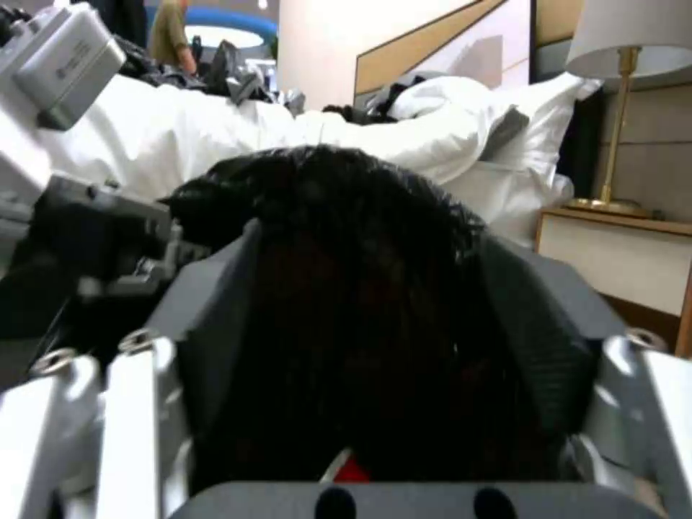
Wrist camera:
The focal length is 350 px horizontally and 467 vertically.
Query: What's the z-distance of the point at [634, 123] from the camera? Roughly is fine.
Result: 109 centimetres.
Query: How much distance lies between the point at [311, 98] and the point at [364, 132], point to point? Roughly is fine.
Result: 266 centimetres.
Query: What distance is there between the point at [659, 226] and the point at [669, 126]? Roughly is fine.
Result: 38 centimetres.
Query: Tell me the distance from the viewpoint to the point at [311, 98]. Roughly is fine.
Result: 328 centimetres.
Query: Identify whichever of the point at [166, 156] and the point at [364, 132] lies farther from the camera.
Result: The point at [364, 132].
